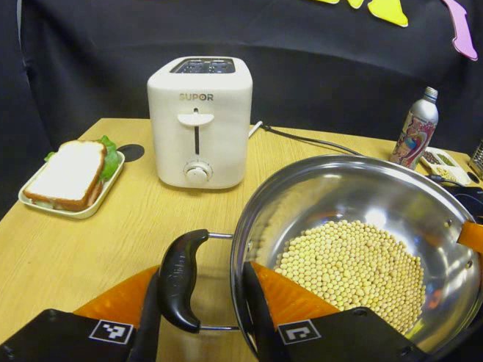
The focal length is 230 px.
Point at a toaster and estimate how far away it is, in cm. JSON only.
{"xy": [200, 87], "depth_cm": 22.4}
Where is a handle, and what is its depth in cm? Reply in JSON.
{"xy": [180, 267], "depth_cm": 12.5}
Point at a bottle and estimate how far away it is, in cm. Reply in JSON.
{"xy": [408, 151], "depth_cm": 33.1}
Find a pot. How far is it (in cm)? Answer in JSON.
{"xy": [327, 188], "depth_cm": 22.7}
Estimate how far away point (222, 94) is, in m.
0.227
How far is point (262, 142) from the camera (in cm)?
43.0
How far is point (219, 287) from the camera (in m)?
0.198
